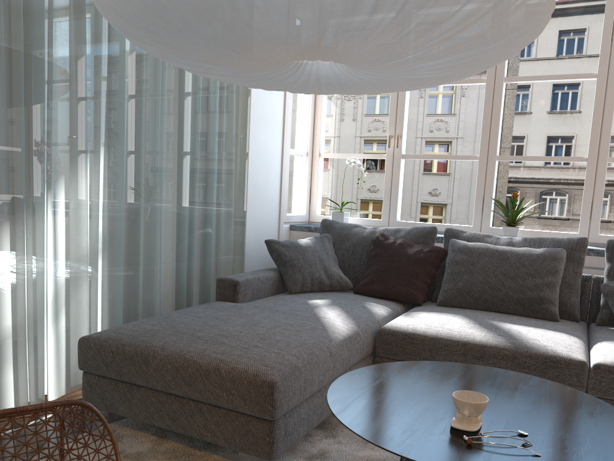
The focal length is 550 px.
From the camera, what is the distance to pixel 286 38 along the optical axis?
5.06 ft

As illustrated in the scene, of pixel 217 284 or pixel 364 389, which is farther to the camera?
pixel 217 284

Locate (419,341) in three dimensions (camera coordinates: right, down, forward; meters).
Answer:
(0.54, 0.53, 2.61)

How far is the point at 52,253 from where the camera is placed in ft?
7.75

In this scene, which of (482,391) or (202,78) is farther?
(202,78)

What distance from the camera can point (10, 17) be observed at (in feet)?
7.06

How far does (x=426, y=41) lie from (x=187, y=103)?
73.2 inches

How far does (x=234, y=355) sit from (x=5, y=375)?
975mm

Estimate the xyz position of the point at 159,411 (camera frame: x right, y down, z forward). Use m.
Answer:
(-0.57, 0.70, 2.09)

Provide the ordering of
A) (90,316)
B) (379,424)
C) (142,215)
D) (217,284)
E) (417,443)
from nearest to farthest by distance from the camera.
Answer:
(417,443)
(379,424)
(90,316)
(142,215)
(217,284)

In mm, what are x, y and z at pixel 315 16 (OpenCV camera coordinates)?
(21, -533, 1412)

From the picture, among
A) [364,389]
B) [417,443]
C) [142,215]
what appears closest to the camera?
[417,443]

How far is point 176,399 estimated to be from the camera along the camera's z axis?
206 centimetres

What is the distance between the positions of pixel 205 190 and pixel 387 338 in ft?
4.61

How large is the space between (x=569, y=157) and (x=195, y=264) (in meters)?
2.54

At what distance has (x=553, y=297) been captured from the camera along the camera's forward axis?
295cm

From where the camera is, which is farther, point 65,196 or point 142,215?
point 142,215

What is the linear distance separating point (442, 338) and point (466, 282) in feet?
2.18

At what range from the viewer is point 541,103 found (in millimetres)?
55085

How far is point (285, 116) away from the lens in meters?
4.07

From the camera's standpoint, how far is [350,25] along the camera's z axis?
1.45m

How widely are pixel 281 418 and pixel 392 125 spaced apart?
2824 millimetres

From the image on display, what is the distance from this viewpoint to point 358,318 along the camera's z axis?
109 inches
